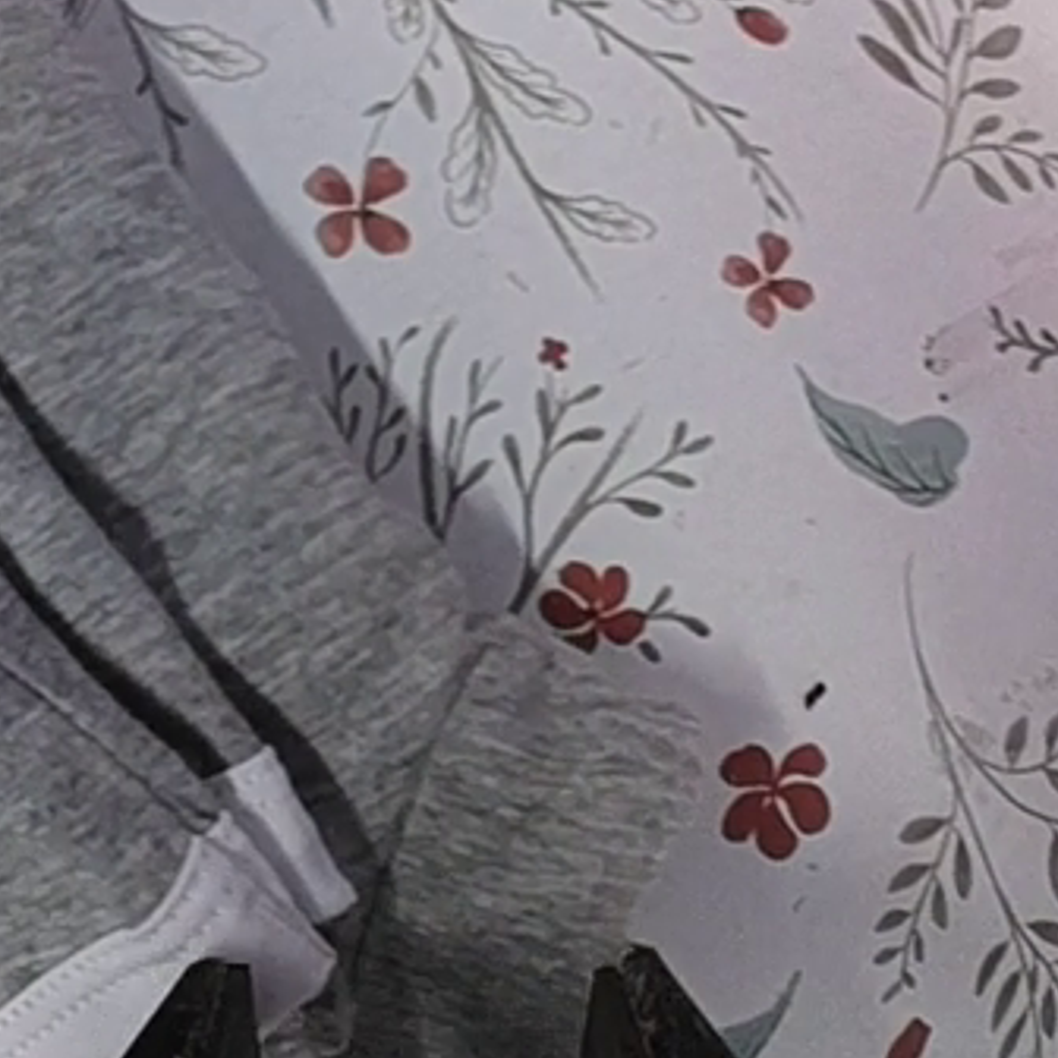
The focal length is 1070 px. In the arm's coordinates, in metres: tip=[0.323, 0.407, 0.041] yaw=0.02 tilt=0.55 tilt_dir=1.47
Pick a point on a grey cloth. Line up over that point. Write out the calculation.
Grey cloth: pixel (499, 798)
Where the gripper would land: (412, 951)
Error right in the image: about 0.009 m
Error up in the image: about 0.018 m
Image right, in the arm's axes = (cos(yaw), sin(yaw)) = (cos(0.02), sin(0.02)) = (1.000, 0.020)
Image up, in the arm's axes = (-sin(yaw), cos(yaw)) = (-0.020, 1.000)
Move = error right * image right + error up * image up = 0.009 * (1.000, 0.020) + 0.018 * (-0.020, 1.000) = (0.009, 0.018) m
New position = tip + move = (0.323, 0.407) + (0.009, 0.018) = (0.332, 0.425) m
Distance to move = sqrt(0.009^2 + 0.018^2) = 0.02012 m
Already lined up (within 0.02 m)? 0.02012 >= 0.02, so no
